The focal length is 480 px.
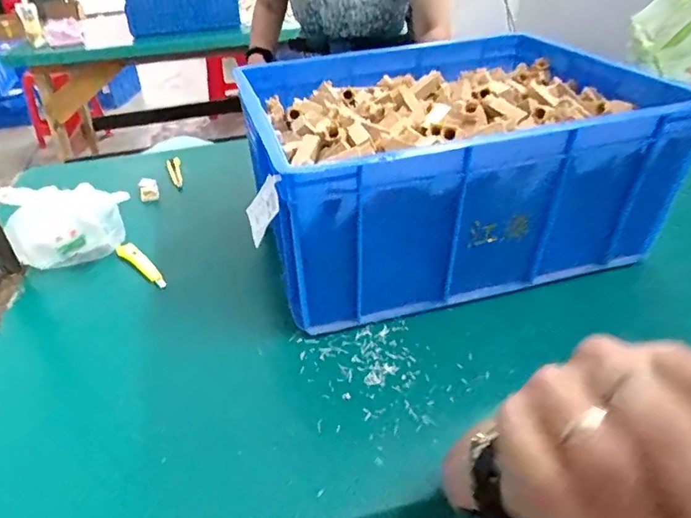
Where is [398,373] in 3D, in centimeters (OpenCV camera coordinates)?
(6.0, 13.0, 55.6)

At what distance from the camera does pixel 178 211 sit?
86.9 centimetres

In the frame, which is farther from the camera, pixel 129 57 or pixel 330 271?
pixel 129 57

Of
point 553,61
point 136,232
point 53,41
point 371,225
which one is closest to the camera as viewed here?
point 371,225

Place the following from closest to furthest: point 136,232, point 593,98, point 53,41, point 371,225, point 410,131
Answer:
point 371,225, point 410,131, point 593,98, point 136,232, point 53,41

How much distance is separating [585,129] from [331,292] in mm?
325

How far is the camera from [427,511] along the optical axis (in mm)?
436

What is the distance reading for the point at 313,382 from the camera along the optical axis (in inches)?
21.54

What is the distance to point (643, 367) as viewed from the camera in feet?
0.535

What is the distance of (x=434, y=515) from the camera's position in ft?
1.424

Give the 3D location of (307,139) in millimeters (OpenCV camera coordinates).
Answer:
(-48, -150, 606)

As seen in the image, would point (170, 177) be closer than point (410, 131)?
No

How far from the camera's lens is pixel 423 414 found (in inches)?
20.19

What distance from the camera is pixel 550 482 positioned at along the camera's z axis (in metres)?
0.151

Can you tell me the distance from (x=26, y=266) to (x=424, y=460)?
2.077 ft

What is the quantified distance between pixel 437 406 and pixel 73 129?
2379 millimetres

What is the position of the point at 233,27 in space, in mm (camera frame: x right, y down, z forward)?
(-453, -936, 1934)

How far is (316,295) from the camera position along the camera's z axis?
578mm

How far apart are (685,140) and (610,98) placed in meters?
0.102

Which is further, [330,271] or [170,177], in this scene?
[170,177]

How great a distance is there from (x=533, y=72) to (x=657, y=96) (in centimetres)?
17.4

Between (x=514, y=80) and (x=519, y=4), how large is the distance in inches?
55.45

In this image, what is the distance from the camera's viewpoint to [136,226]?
85.7cm
